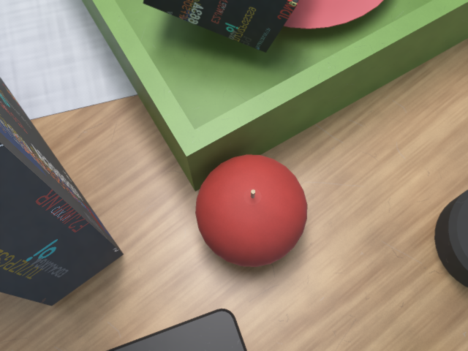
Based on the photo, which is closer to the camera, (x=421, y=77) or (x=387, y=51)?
(x=387, y=51)

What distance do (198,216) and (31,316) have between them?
0.450ft

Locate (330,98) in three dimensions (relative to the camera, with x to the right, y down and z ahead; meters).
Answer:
(0.067, -0.054, 0.387)

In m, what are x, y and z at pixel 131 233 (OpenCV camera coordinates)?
(-0.073, 0.041, 0.396)

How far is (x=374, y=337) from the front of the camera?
0.373m

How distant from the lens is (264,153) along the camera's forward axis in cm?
41.4

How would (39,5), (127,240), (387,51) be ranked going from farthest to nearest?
(39,5)
(127,240)
(387,51)

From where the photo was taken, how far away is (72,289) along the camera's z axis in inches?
14.87

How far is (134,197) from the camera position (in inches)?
15.90

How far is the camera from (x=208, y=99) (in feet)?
1.393

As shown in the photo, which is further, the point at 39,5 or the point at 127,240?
the point at 39,5

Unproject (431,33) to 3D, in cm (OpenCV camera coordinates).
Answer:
(13.5, -9.8, 38.2)

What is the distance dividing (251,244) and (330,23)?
0.189 meters

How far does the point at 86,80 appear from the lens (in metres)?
0.432

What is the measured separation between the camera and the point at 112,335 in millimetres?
374

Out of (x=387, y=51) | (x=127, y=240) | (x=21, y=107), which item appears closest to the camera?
(x=387, y=51)

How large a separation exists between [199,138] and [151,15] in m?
0.160

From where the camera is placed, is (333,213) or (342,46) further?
(342,46)

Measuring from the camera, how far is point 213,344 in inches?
14.20

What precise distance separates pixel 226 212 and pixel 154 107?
0.274ft

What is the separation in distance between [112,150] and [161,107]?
3.47 inches

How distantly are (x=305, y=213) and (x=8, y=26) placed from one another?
0.285m

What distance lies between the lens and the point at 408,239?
1.291ft
